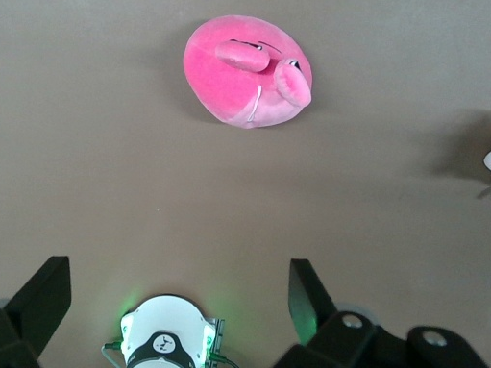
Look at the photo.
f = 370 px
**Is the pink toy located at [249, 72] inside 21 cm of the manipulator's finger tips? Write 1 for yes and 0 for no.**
0

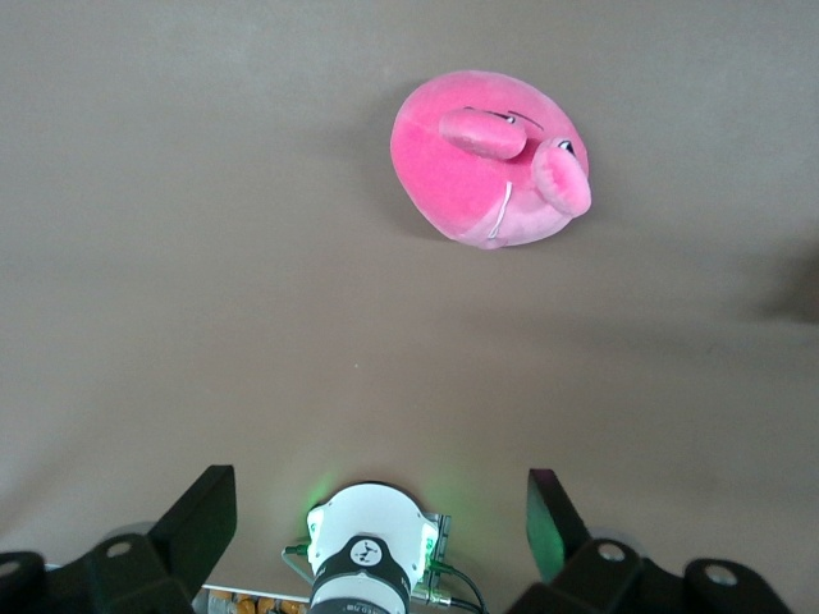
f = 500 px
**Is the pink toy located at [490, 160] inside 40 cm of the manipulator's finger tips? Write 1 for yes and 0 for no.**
1

